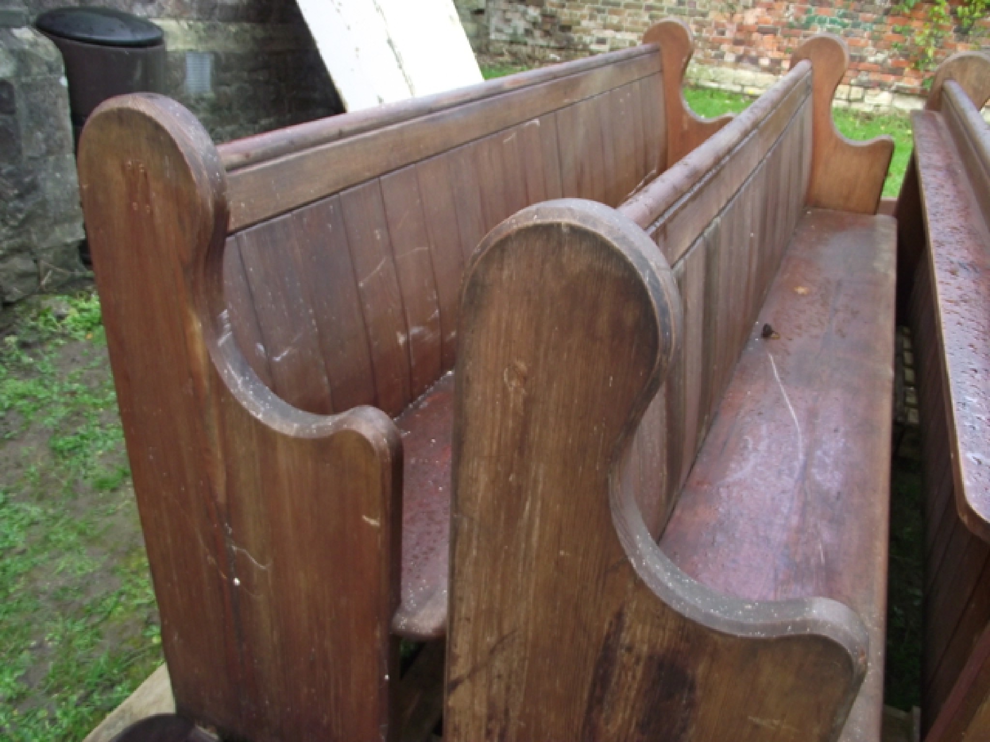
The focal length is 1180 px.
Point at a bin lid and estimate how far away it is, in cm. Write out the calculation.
Location: (100, 27)
Edge pixels: (36, 20), (163, 35)
Size in pixels = √((163 − 36)² + (35 − 20)²) = 128 px
Actual size ≈ 44.4 cm
Distance = focal length × actual size / size in pixels = 1180 × 44.4 / 128 = 409.3 cm
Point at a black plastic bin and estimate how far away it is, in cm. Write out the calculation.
Location: (105, 55)
Edge pixels: (35, 25), (164, 78)
Size in pixels = √((164 − 35)² + (78 − 25)²) = 139 px
Actual size ≈ 48.7 cm
Distance = focal length × actual size / size in pixels = 1180 × 48.7 / 139 = 413.4 cm
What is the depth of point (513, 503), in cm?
197.1
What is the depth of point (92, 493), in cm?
323.3
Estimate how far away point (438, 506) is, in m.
2.398
